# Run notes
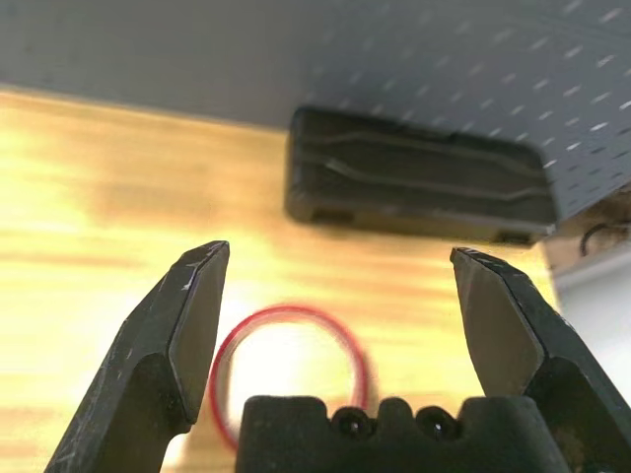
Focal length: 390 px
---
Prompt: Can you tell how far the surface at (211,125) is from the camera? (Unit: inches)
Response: The surface at (211,125) sits 10.8 inches from the camera.

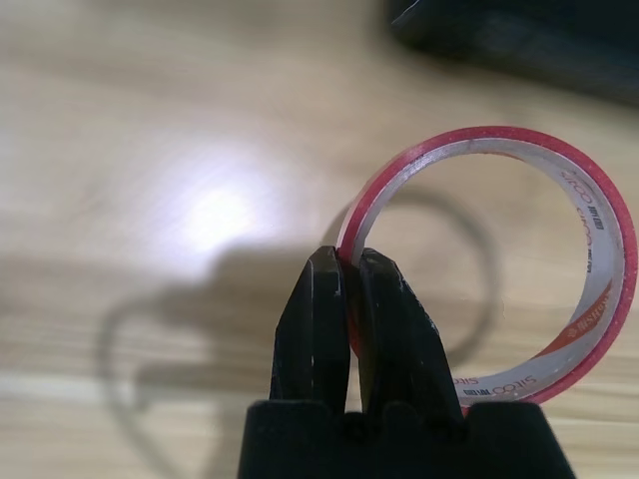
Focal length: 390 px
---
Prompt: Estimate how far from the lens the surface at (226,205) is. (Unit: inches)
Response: The distance from the camera to the surface at (226,205) is 6.1 inches.

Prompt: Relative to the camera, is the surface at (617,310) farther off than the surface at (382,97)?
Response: No

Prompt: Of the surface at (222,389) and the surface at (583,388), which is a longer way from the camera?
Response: Out of the surface at (222,389) and the surface at (583,388), the one further from the camera is the surface at (583,388).

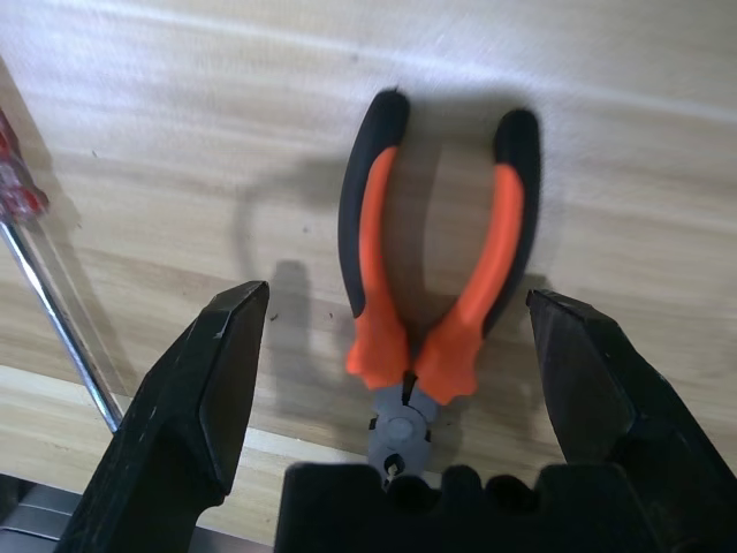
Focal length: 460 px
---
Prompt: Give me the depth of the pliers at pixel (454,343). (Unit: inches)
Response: In camera coordinates, the pliers at pixel (454,343) have a depth of 5.1 inches.

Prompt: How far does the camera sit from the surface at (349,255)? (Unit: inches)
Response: From the lens, the surface at (349,255) is about 4.9 inches away.

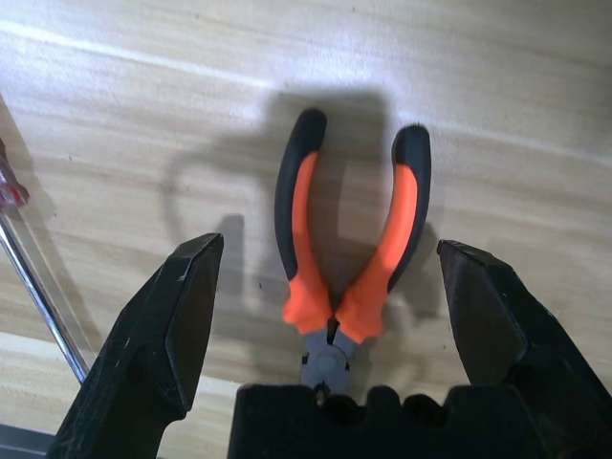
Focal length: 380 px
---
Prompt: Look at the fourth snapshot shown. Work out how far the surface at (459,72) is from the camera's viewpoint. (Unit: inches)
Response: The depth of the surface at (459,72) is 5.3 inches.

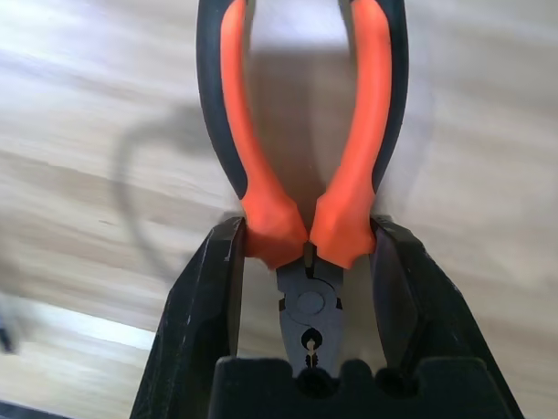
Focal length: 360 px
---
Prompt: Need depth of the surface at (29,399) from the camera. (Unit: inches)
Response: The surface at (29,399) lies at roughly 5.5 inches from the camera.

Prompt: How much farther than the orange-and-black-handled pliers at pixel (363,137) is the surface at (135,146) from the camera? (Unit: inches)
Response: Along the depth axis, the surface at (135,146) lies beyond the orange-and-black-handled pliers at pixel (363,137) by 0.9 inches.

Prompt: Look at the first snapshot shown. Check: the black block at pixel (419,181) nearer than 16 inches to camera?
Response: Yes

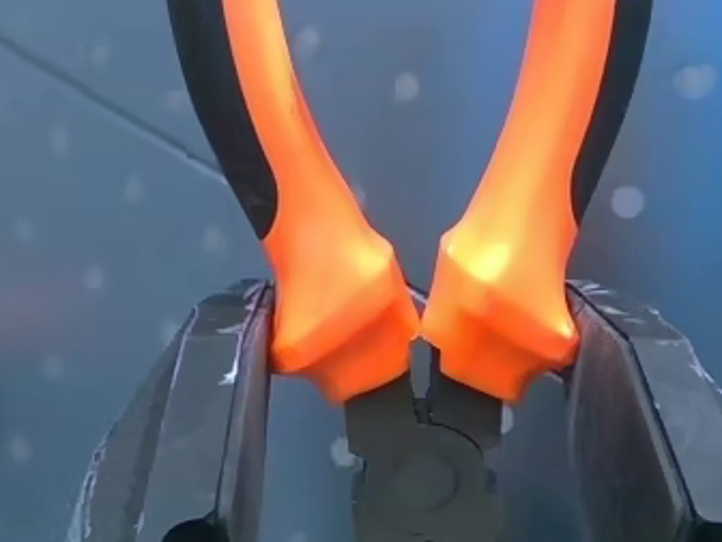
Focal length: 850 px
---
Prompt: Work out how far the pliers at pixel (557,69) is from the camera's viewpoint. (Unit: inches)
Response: The distance from the camera to the pliers at pixel (557,69) is 4.8 inches.

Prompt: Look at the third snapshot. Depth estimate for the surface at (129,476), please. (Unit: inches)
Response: Seen from the camera, the surface at (129,476) lies at a depth of 2.4 inches.

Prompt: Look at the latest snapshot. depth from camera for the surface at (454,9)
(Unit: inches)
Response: The surface at (454,9) lies at roughly 6.9 inches from the camera.

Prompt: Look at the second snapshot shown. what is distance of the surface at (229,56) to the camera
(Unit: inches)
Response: The estimated depth of the surface at (229,56) from the camera is 6.5 inches.

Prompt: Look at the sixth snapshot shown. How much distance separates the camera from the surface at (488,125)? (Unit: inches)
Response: Along the camera's viewing axis, the surface at (488,125) is 6.8 inches out.

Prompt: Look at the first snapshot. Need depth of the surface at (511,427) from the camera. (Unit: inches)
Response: The surface at (511,427) has a depth from the camera of 2.4 inches.

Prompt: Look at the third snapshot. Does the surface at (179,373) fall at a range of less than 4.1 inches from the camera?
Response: Yes

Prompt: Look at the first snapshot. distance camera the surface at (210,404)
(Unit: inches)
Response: The estimated depth of the surface at (210,404) from the camera is 7.8 inches.

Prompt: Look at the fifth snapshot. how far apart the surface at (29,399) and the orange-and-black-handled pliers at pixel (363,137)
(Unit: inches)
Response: Straight-line distance, the surface at (29,399) to the orange-and-black-handled pliers at pixel (363,137): 6.3 inches.

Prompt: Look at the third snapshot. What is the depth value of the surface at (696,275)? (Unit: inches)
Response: The camera sees the surface at (696,275) at a depth of 4.9 inches.

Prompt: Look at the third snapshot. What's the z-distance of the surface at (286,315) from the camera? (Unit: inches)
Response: The depth of the surface at (286,315) is 5.8 inches.

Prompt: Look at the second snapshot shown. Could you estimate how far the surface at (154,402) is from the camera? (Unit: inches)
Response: Measured from the camera, the surface at (154,402) is 5.7 inches away.

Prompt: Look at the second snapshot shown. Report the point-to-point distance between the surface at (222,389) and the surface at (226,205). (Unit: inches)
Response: The surface at (222,389) and the surface at (226,205) are 2.8 inches apart.

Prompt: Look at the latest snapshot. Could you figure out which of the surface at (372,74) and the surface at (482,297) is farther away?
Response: Comparing how far the surface at (372,74) and the surface at (482,297) are from the camera, the farther is the surface at (372,74).

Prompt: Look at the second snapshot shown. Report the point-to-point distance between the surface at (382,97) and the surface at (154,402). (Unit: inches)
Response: The vector from the surface at (382,97) to the surface at (154,402) has a length of 6.1 inches.

